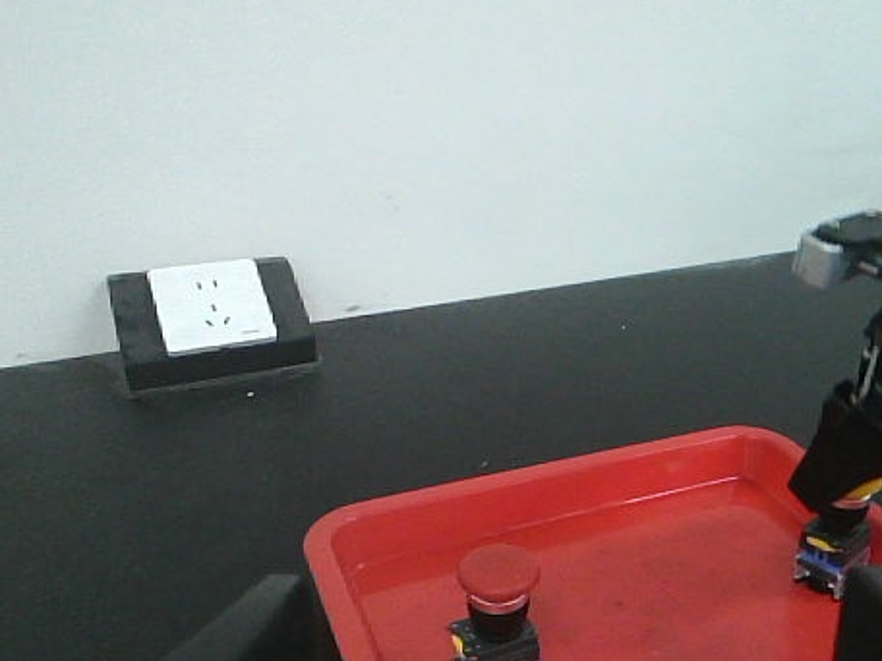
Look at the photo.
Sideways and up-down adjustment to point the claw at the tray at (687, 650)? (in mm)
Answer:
Approximately 59 millimeters to the right and 239 millimeters down.
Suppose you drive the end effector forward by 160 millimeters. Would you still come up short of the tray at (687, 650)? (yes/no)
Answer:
Yes.
